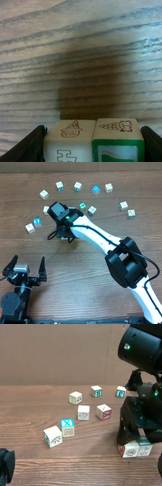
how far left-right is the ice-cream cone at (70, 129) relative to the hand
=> left: 0.018 metres
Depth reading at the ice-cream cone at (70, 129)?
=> 0.099 metres
